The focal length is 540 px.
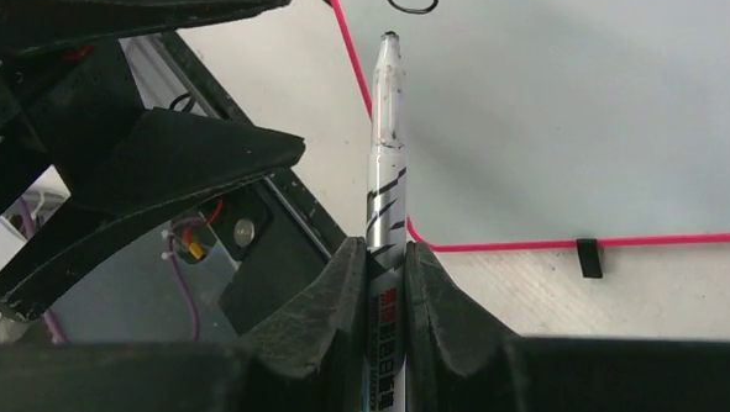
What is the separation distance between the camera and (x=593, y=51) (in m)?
0.296

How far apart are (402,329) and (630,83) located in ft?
0.795

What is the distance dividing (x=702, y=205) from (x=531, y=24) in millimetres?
146

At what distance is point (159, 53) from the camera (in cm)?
72.5

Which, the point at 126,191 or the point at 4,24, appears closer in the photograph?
the point at 4,24

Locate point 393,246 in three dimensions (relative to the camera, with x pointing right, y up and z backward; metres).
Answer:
(0.007, -0.010, -0.130)

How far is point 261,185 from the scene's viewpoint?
57.8 cm

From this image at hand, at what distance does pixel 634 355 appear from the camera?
3.2 cm

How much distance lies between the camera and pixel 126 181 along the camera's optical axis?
217 millimetres

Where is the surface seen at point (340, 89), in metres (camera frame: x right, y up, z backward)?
(-0.024, 0.115, -0.528)

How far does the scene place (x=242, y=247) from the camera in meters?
0.581

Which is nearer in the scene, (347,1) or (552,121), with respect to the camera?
(552,121)

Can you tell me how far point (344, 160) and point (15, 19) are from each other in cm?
38.3

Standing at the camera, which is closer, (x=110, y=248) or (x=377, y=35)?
(x=110, y=248)

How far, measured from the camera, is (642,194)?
1.040 feet

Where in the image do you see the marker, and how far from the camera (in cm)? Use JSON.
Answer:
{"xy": [387, 135], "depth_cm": 13.6}

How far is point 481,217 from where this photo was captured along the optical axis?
1.265 feet

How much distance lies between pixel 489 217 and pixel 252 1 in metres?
0.261
